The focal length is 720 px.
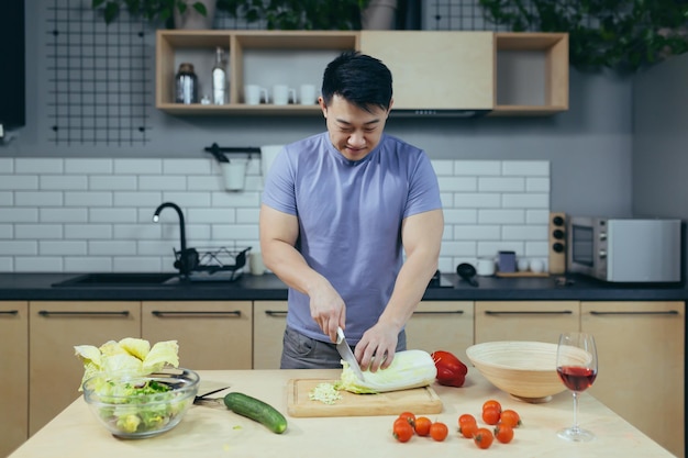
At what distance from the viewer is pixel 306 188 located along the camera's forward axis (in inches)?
88.3

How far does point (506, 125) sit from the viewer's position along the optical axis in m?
4.06

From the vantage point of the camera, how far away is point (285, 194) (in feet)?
7.35

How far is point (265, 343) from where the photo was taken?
333cm

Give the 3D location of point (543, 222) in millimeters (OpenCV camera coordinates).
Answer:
(1118, -37, 4062)

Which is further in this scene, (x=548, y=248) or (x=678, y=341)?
(x=548, y=248)

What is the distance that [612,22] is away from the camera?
396 centimetres

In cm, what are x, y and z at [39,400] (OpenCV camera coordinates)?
(-140, 79, 332)

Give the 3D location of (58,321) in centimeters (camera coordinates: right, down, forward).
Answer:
(-130, 42, 329)

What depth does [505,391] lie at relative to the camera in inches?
72.4

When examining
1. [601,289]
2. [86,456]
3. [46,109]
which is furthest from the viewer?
[46,109]

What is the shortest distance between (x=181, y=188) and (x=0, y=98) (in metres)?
1.02

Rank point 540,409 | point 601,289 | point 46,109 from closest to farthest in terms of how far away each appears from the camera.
point 540,409 < point 601,289 < point 46,109

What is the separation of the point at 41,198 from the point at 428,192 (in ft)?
8.51

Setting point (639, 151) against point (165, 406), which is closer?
point (165, 406)

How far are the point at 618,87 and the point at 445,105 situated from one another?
1.12 meters

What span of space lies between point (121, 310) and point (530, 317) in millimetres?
1877

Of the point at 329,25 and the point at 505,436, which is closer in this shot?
the point at 505,436

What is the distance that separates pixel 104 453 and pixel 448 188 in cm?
288

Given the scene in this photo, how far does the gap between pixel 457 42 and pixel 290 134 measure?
40.6 inches

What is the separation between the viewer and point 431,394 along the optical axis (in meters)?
1.74

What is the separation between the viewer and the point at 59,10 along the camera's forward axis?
3.98 m

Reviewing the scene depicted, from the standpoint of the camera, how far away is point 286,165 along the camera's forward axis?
2.25 metres
